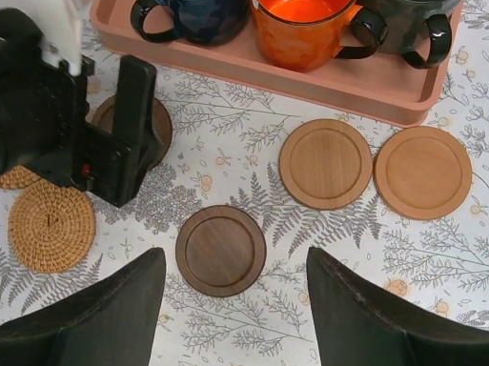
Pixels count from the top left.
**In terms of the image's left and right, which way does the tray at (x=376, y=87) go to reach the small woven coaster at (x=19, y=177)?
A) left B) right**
A)

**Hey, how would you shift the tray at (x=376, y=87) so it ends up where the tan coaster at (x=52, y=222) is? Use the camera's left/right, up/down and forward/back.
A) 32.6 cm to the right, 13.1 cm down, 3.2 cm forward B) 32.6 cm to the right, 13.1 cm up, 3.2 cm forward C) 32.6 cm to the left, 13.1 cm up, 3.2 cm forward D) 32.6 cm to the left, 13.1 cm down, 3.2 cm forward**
D)

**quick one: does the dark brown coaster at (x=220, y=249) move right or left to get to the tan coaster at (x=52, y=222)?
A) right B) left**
B)

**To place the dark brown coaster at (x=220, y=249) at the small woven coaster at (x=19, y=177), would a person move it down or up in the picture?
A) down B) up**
B)

